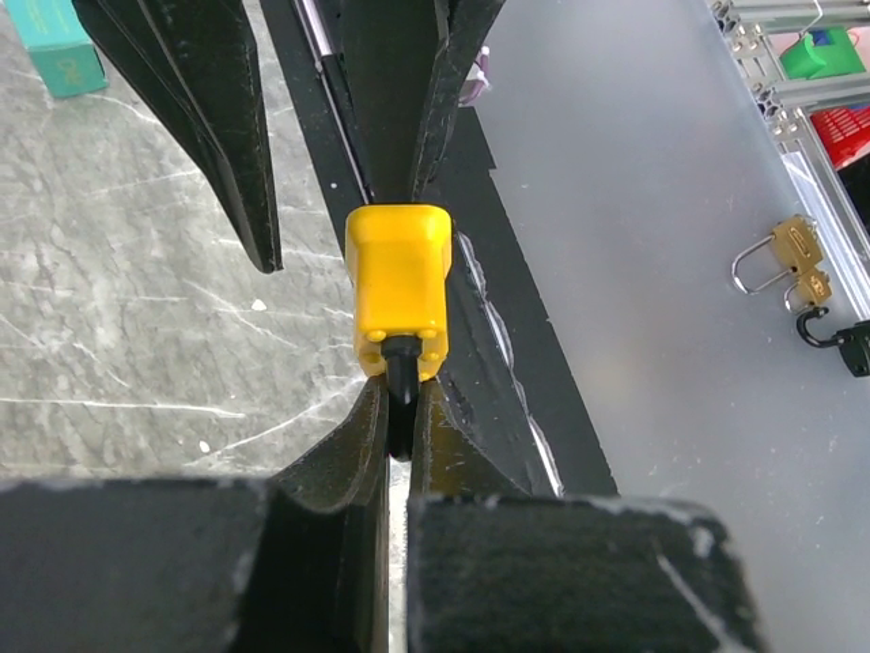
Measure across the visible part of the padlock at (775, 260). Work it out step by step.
Physical size ≈ 4.7 cm
Edge pixels: (765, 238), (784, 277)
Size in the image = √((784 − 765)² + (277 − 238)²) = 43 px
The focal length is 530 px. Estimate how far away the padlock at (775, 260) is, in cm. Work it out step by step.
Distance = focal length × physical size ÷ size in the image = 530 × 4.7 ÷ 43 = 57.9 cm
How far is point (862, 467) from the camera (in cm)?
53.3
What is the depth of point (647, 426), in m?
0.466
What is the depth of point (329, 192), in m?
0.439
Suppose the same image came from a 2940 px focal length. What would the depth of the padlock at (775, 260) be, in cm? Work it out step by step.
Distance = focal length × physical size ÷ size in the image = 2940 × 4.7 ÷ 43 = 321.3 cm
